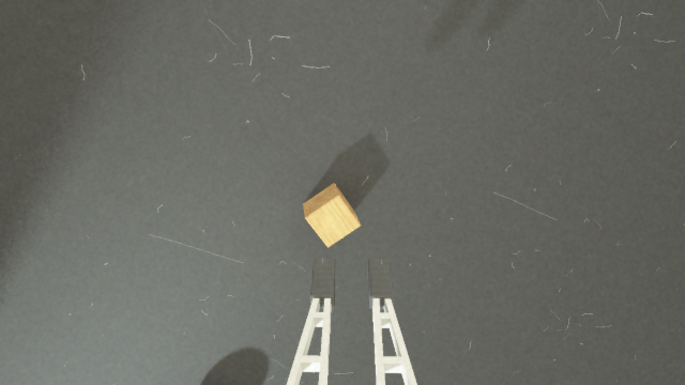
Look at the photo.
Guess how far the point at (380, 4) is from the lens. about 7.5 inches
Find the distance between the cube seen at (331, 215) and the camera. about 7.8 inches
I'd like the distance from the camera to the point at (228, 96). about 7.6 inches
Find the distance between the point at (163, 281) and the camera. about 8.8 inches
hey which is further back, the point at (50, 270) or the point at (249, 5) the point at (50, 270)
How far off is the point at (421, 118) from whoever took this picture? about 8.4 inches
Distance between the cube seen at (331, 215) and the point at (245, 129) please about 2.7 inches
